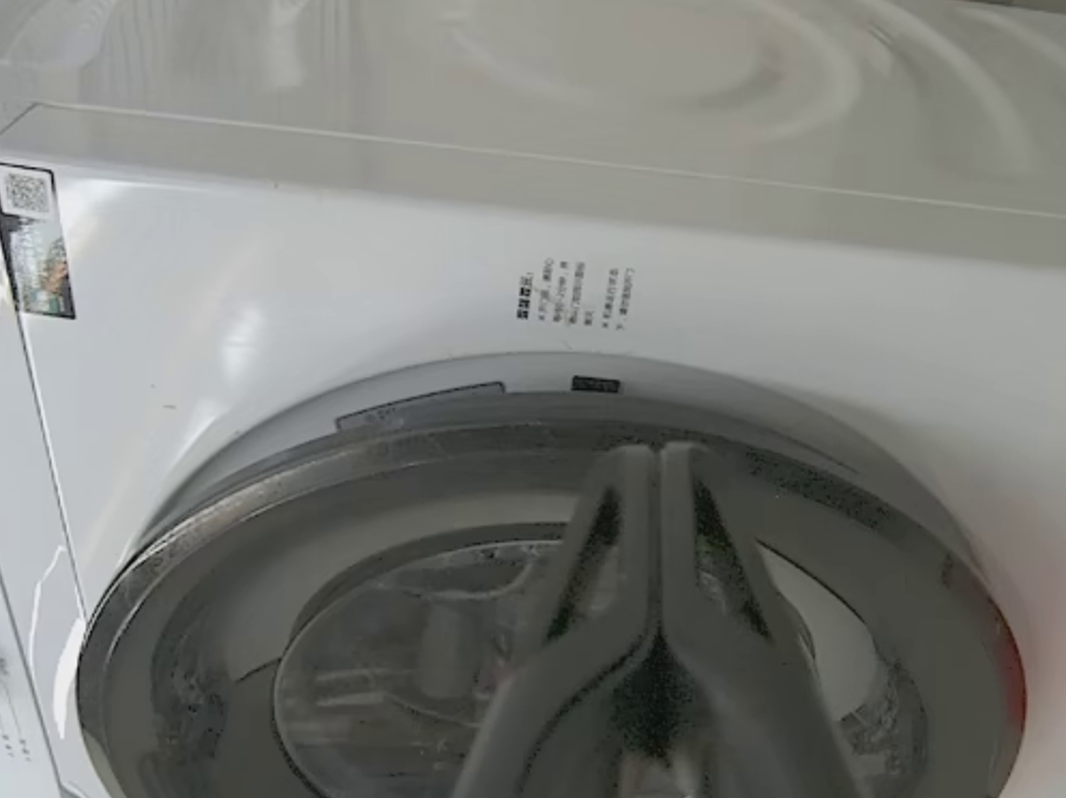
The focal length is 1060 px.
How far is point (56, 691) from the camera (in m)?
0.549
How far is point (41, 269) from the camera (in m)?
0.421
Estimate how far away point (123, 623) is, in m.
0.464
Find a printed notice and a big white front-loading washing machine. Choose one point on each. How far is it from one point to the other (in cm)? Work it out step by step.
Printed notice: pixel (573, 294), depth ≈ 42.9 cm
Big white front-loading washing machine: pixel (269, 219), depth ≈ 41.0 cm
Offset in the image plane ≈ 12.0 cm
Depth offset = 42.9 - 41.0 = 1.9 cm
Straight-line distance = √(offset in the image plane² + depth offset²) = √(12.0² + 1.9²) = 12.1 cm
